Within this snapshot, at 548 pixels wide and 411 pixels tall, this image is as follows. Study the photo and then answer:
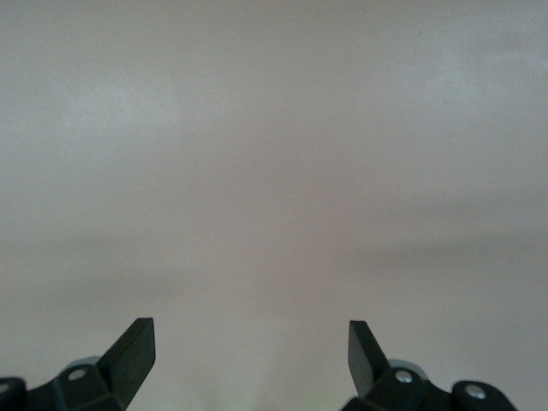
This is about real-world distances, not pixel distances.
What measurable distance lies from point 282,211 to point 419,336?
330 millimetres

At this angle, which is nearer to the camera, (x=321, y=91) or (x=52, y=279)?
(x=321, y=91)

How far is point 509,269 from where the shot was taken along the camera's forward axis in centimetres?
55.2

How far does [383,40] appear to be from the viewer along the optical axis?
48.8 cm

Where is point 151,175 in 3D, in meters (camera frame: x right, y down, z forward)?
(-0.205, -0.051, 0.547)

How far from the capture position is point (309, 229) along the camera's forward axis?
55.4 centimetres

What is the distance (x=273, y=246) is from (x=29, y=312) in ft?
1.55

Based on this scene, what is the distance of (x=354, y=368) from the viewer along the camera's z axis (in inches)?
5.28

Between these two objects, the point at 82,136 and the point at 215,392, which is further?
the point at 215,392

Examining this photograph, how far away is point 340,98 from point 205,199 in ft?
0.89

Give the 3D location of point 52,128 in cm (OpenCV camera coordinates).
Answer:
(-36.6, -12.9, 53.7)

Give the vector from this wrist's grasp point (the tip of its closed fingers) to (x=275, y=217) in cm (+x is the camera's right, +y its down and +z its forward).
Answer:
(0.9, -4.1, 38.9)

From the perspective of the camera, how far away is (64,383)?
10.1cm

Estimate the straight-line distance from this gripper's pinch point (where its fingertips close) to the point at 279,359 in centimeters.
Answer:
49.5

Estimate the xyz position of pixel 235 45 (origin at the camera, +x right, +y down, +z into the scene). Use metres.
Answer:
(-0.062, -0.244, 0.499)

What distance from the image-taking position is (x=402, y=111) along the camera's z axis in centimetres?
50.8

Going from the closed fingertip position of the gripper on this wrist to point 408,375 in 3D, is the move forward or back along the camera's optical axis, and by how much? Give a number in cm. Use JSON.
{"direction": "back", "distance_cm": 6.0}

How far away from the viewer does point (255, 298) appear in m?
0.58

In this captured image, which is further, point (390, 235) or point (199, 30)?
point (390, 235)

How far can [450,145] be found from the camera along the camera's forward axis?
51.5cm

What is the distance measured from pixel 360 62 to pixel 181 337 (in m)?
0.56

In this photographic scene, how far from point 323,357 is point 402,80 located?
1.607 ft

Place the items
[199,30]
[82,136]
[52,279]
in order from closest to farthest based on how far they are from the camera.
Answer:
[199,30] → [82,136] → [52,279]

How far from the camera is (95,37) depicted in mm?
505

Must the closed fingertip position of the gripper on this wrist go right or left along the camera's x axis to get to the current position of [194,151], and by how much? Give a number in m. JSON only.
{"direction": "left", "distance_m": 0.121}

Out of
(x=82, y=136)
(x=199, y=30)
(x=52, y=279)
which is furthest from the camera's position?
(x=52, y=279)

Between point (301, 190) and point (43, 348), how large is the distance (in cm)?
57.3
